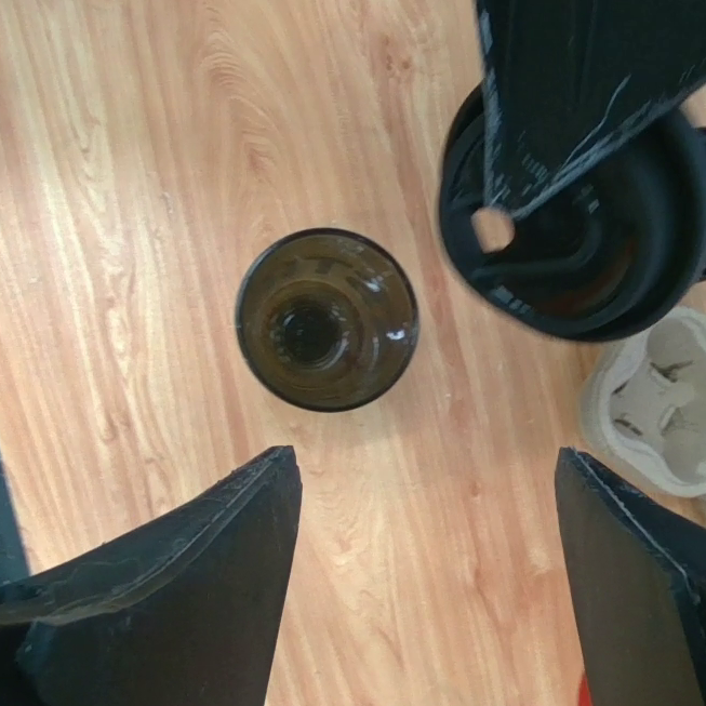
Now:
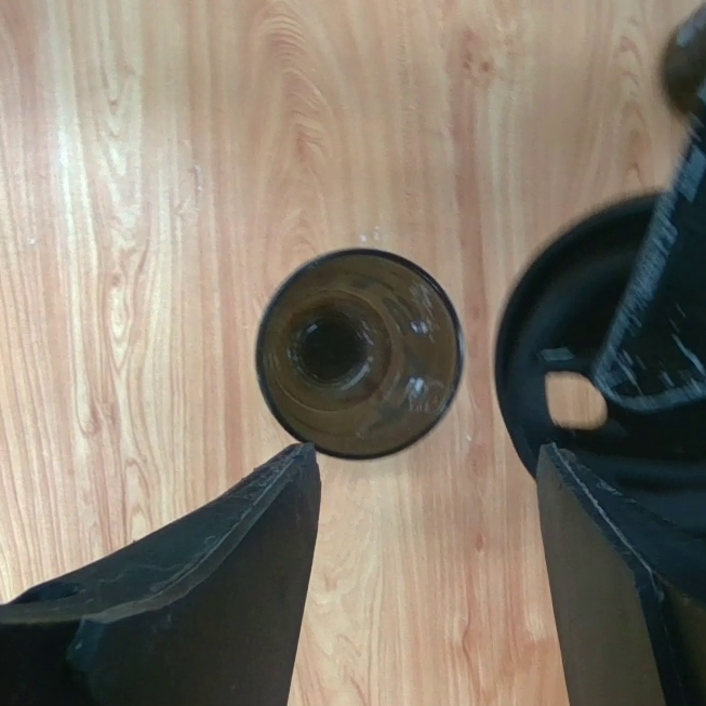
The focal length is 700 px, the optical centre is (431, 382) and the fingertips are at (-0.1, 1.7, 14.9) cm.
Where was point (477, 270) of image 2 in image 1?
[429, 245]
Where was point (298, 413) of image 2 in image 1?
[291, 390]
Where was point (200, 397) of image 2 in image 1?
[201, 394]
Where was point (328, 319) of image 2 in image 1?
[302, 308]
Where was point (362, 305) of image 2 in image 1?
[329, 289]
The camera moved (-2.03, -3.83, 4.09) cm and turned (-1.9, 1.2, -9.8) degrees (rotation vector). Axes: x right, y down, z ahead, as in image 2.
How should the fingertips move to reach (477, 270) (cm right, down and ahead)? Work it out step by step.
Same point in image 1: (429, 245)
Lens distortion: small
Without the rotation = (429, 245) rotated by (1.9, -1.2, 9.8) degrees = (440, 221)
Shift in y = 221 − 270 = -49 px
Pixels from centre = 221 − 382 = -161 px
Depth = (focal length × move down − pixels from centre × move ahead) ÷ shift = (700 × (-3.83) − (-161) × 4.09) ÷ (-49) = (-2681 − (-658.49)) ÷ (-49) = -2022.51 ÷ (-49) = 41.3 cm
Right of the camera = (x − centre x) × depth ÷ focal length = (477 − 431) × 41.3 ÷ 700 = 2.7 cm
Down from the camera = (y − centre y) × depth ÷ focal length = (270 − 382) × 41.3 ÷ 700 = -6.6 cm
Offset = (right, down, depth) − fingertips = (2.7, -6.6, 41.3) − (-0.1, 1.7, 14.9) = (2.8, -8.3, 26.4) cm
Is that point where the fingertips would close? no
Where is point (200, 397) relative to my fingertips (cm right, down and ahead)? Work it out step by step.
Same point in image 1: (201, 394)
Lens distortion: small
Without the rotation = (201, 394) rotated by (1.9, -1.2, 9.8) degrees = (188, 330)
Shift in y = 330 − 397 = -67 px
Pixels from centre = 330 − 382 = -52 px
Depth = (focal length × move down − pixels from centre × move ahead) ÷ shift = (700 × (-3.83) − (-52) × 4.09) ÷ (-67) = (-2681 − (-212.68)) ÷ (-67) = -2468.32 ÷ (-67) = 36.8 cm
Right of the camera = (x − centre x) × depth ÷ focal length = (200 − 431) × 36.8 ÷ 700 = -12.1 cm
Down from the camera = (y − centre y) × depth ÷ focal length = (397 − 382) × 36.8 ÷ 700 = 0.8 cm
Offset = (right, down, depth) − fingertips = (-12.1, 0.8, 36.8) − (-0.1, 1.7, 14.9) = (-12.0, -0.9, 21.9) cm
Is that point where the fingertips would close? no
